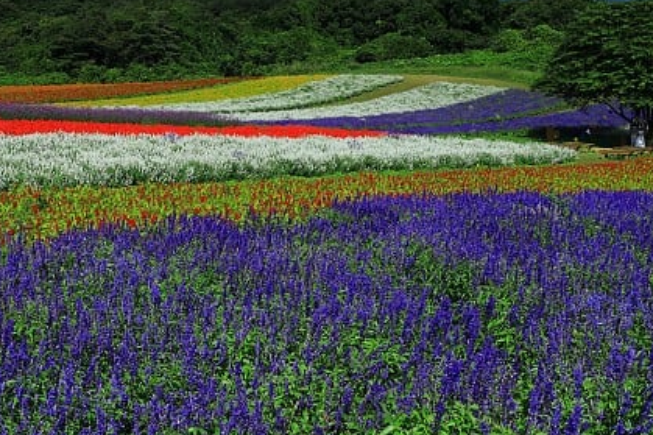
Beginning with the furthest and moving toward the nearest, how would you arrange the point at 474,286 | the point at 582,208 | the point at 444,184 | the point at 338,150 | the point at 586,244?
1. the point at 338,150
2. the point at 444,184
3. the point at 582,208
4. the point at 586,244
5. the point at 474,286

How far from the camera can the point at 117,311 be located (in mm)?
5332

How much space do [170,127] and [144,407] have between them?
21.2 m

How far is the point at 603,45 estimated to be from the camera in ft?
84.2

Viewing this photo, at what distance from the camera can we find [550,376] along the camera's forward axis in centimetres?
457

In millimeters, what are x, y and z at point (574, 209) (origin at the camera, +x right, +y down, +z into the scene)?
(3244, -114, 10580)

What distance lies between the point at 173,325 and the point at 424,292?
204 centimetres

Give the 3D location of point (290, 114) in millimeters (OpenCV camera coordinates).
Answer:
(-1753, -5013, 38200)

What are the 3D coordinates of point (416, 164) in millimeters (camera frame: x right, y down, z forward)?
(2174, -1293, 19210)

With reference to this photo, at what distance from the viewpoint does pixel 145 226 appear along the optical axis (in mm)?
9011

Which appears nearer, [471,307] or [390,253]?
[471,307]

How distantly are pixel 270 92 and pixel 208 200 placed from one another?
36.4 metres

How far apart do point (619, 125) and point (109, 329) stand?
33.8m

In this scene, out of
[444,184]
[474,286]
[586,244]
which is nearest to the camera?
[474,286]

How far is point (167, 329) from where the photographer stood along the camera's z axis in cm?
515

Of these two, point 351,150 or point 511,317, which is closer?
point 511,317

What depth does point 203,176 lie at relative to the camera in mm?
15879

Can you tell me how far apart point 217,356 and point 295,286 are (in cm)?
142

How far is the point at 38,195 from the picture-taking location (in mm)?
11724

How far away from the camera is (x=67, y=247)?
24.2ft

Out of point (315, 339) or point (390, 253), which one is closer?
point (315, 339)

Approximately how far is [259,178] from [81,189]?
178 inches

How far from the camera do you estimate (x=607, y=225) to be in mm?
9506
